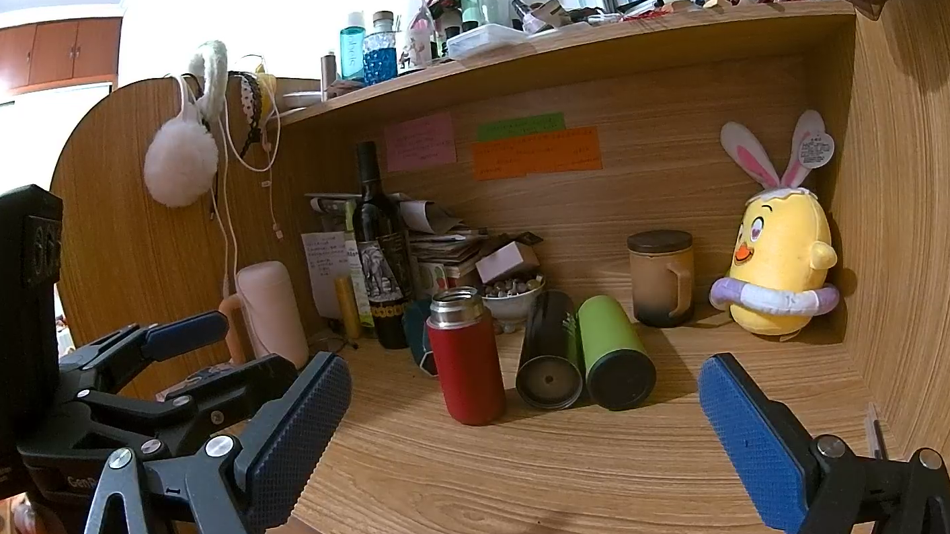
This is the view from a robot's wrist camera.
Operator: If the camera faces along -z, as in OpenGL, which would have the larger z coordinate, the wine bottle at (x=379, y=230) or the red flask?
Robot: the red flask
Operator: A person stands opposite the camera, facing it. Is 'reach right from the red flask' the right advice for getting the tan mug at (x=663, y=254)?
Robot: no
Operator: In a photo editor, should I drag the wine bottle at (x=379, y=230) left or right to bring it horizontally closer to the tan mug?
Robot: right
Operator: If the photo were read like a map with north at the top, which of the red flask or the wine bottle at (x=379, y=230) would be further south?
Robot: the red flask
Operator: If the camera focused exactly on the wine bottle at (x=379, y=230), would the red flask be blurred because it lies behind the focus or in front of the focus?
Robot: in front of the focus
